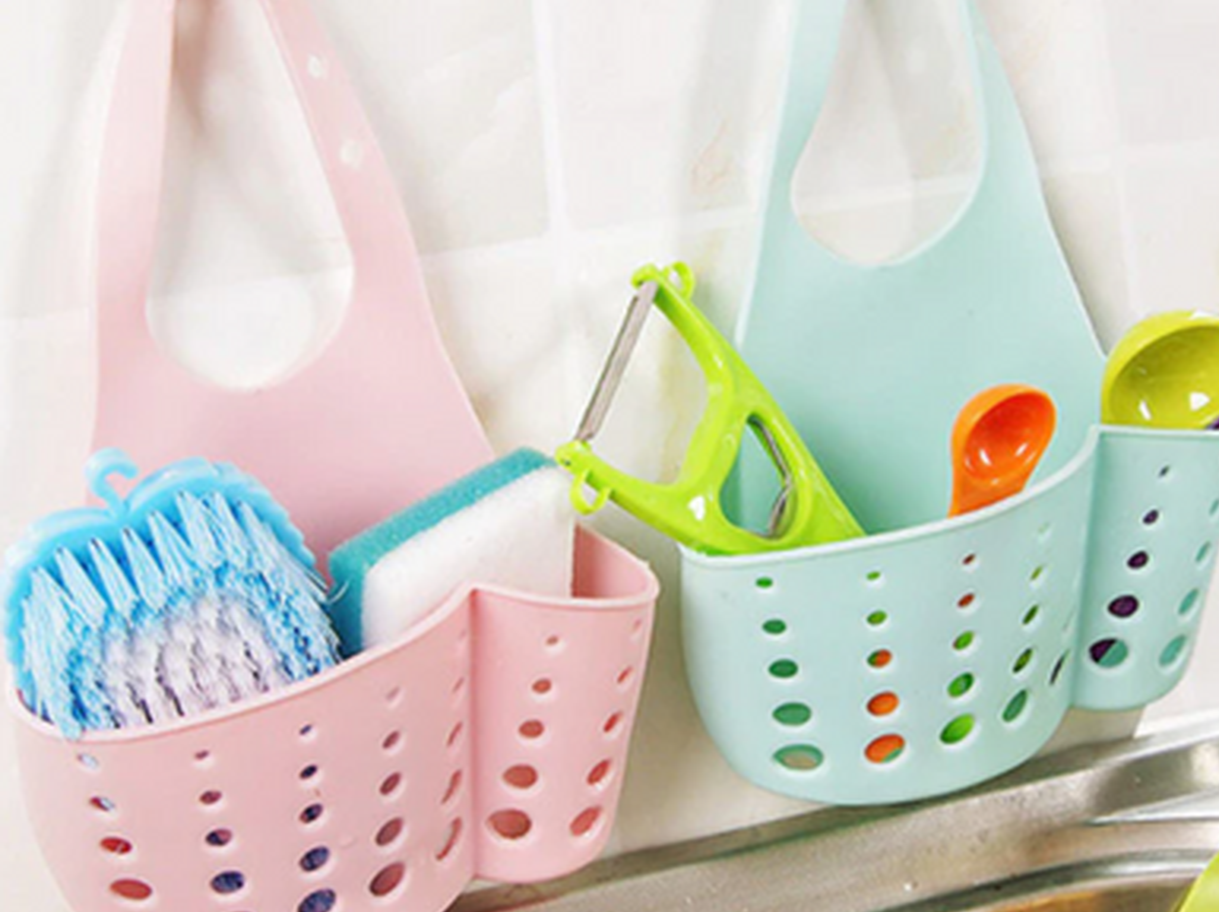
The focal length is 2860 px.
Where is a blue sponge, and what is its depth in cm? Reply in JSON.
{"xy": [457, 549], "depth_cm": 64.5}
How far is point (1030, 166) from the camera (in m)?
0.731
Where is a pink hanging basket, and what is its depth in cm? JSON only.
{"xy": [356, 786], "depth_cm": 64.3}
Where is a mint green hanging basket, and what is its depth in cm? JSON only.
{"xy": [960, 625], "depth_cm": 69.3}
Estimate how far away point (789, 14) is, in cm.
70.4
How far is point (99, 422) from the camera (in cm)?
64.7
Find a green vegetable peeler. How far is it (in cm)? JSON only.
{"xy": [707, 441], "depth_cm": 68.7}
